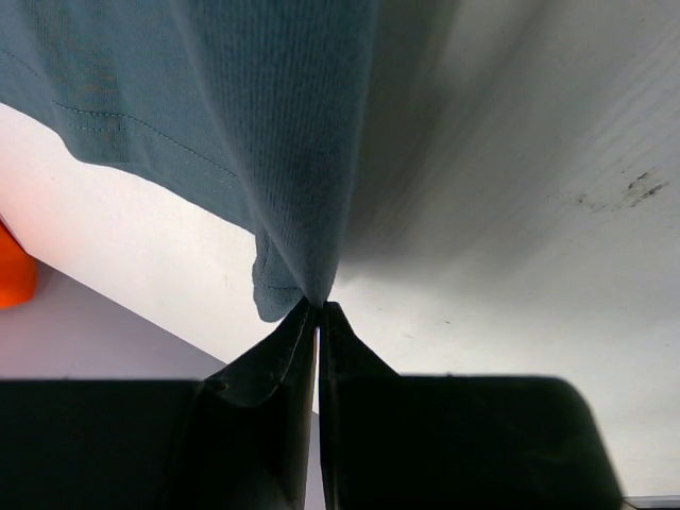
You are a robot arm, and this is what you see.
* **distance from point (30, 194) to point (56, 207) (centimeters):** 1.9
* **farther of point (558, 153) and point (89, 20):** point (89, 20)
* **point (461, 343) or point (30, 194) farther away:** point (30, 194)
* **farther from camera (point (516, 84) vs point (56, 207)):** point (56, 207)
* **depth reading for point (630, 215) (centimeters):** 9.7
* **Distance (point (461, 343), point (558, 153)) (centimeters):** 9.3
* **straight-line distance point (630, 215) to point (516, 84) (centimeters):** 4.3
